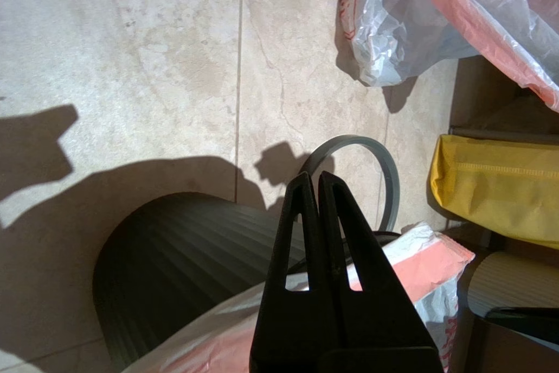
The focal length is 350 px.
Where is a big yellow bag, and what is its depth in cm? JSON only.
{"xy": [545, 193], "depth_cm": 59.1}
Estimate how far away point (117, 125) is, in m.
0.340
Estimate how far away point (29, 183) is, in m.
0.306
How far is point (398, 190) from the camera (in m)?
0.630
